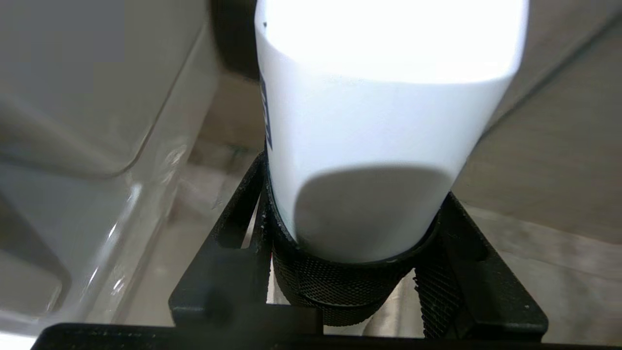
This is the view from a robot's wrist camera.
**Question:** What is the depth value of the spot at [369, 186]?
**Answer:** 0.063 meters.

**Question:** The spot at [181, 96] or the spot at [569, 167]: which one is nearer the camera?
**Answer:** The spot at [181, 96].

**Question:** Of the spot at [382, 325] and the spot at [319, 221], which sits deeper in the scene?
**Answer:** The spot at [382, 325].

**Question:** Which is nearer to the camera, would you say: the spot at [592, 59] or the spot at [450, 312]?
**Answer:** The spot at [450, 312].

